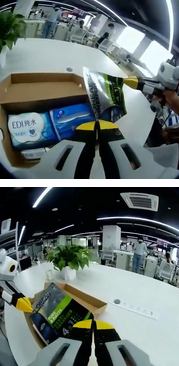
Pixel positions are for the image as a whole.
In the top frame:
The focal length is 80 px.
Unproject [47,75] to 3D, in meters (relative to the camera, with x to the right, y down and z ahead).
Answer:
(-0.175, -0.056, 0.296)

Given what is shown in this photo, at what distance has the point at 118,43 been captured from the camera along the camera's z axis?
468.4 centimetres

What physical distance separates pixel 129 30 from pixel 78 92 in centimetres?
606.5

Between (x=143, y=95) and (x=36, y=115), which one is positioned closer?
(x=36, y=115)

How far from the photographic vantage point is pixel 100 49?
2872 mm

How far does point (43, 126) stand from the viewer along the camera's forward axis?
6.13 inches

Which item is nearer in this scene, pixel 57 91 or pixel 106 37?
pixel 57 91

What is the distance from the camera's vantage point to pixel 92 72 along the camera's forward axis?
0.143 meters

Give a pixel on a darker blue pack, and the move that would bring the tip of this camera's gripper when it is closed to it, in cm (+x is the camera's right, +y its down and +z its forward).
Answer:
[71,117], offset (-5.7, 3.3, 8.3)

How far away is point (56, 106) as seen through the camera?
0.216 meters

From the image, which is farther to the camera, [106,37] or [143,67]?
[143,67]

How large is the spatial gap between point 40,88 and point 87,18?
5.538 metres

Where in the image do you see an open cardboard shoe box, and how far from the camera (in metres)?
(39,91), 0.221 metres

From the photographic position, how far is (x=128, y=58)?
11.449 ft

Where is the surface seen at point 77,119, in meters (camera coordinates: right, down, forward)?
(-0.036, 0.084, 0.213)

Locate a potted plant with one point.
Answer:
[2, 33]

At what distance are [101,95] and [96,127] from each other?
5.8 cm

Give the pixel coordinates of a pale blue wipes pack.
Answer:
[28, 128]

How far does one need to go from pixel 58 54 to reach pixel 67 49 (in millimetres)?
176

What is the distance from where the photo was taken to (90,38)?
11.263 ft

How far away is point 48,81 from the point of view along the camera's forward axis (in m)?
0.308
